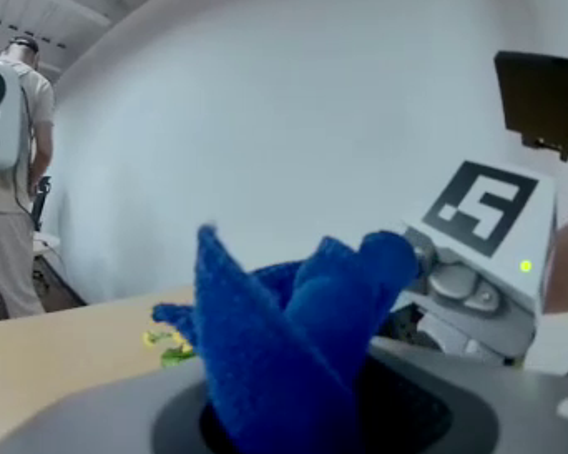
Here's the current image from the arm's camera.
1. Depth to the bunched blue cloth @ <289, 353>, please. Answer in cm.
roughly 6.1 centimeters
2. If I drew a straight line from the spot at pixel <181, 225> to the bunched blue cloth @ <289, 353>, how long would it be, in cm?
roughly 128.8 centimeters
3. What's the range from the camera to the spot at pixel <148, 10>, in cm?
roughly 144.8 centimeters
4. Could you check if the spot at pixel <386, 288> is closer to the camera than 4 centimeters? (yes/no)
no
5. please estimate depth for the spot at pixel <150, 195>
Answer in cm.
roughly 135.5 centimeters
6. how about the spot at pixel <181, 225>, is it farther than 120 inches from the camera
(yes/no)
no
